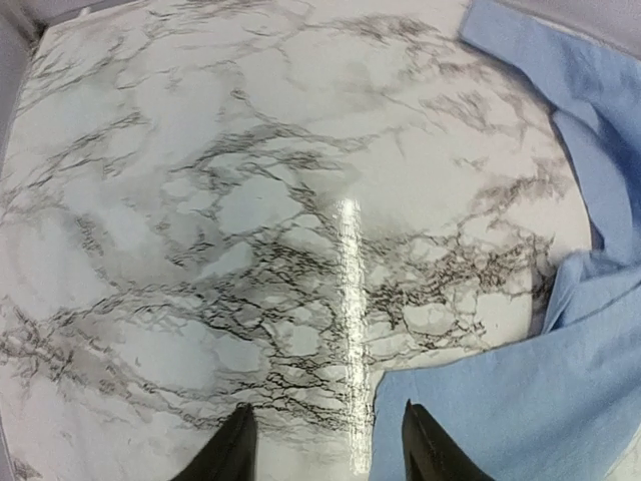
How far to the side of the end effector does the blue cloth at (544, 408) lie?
Right by 0.180 m.

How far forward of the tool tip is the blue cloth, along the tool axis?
About 0.082 m.

